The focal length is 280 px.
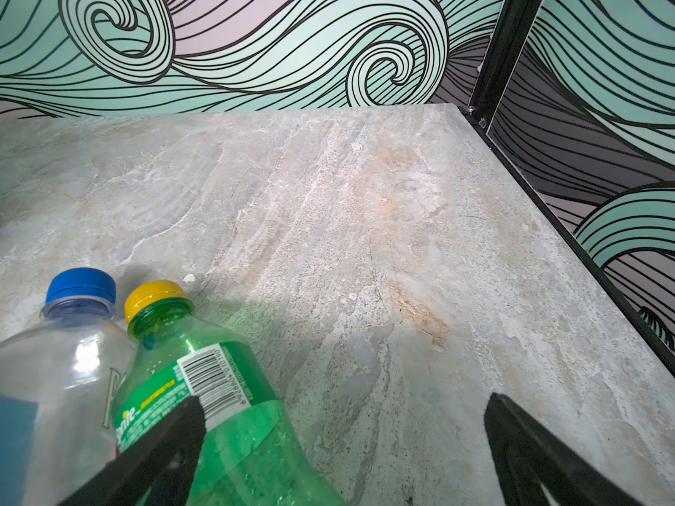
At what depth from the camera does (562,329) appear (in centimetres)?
19.4

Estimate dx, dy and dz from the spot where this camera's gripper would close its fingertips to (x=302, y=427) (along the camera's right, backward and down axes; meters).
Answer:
(-0.020, -0.062, 0.040)

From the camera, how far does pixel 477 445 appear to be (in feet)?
0.500

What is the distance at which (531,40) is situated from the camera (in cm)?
34.4

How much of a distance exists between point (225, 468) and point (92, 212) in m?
0.258

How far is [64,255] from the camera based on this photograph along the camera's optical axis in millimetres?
227

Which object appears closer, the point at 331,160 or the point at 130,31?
the point at 331,160

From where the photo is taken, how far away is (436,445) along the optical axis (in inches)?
5.99

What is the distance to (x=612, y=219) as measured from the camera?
27.3 cm

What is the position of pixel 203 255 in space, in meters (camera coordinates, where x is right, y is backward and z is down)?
(-0.106, -0.229, 0.002)

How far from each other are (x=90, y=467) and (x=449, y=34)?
0.515 metres

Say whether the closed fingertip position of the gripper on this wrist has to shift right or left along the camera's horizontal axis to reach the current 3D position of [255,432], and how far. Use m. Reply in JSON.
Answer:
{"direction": "left", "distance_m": 0.032}

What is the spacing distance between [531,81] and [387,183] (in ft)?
0.804

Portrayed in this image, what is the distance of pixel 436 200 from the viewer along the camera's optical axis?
275 mm

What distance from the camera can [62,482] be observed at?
143 millimetres

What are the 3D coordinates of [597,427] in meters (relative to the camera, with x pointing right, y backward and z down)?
(0.146, -0.158, 0.092)

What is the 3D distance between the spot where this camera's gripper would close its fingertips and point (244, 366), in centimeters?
5.3

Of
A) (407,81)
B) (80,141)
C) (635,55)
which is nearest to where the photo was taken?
(635,55)

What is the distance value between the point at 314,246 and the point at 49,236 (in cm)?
21.8

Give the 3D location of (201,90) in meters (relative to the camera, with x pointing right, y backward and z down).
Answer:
(-0.181, -0.382, -0.205)

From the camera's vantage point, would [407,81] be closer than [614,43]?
No

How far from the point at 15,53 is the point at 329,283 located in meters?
0.453

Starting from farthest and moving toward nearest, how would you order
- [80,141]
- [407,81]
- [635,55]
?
[407,81]
[80,141]
[635,55]

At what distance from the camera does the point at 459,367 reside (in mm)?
178

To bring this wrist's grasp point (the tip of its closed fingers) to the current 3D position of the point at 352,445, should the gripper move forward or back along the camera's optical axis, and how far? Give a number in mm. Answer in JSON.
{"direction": "forward", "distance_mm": 57}

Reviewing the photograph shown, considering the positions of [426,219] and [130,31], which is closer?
[426,219]

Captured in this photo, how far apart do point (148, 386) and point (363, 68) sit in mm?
414
